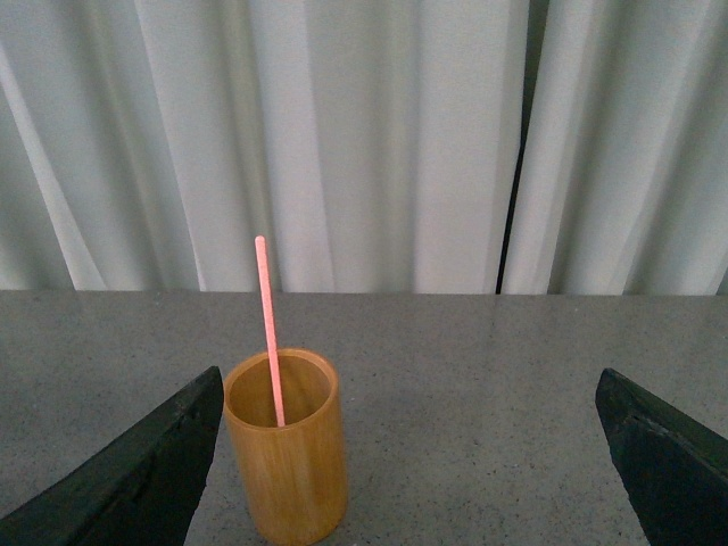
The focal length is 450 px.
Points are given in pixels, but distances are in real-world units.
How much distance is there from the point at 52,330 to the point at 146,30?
0.40 meters

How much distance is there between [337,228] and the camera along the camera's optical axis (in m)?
0.62

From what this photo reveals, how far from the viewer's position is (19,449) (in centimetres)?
43.2

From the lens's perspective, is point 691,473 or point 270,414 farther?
point 270,414

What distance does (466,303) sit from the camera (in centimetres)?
64.2

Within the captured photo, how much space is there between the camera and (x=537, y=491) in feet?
1.26

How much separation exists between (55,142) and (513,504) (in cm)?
65.1

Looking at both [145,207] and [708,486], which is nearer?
[708,486]

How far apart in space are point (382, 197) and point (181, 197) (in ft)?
0.87

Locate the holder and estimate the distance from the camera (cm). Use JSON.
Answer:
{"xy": [287, 449], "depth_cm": 28.9}

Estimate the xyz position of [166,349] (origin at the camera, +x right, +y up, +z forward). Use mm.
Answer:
(-246, -88, 560)

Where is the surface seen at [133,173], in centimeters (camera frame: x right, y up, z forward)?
(-32.2, 14.7, 62.9)

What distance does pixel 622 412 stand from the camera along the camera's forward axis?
9.1 centimetres

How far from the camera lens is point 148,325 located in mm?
604

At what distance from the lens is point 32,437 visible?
1.455ft

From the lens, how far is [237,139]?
0.57m

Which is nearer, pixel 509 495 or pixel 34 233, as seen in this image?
pixel 509 495

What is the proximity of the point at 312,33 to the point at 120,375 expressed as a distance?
442mm
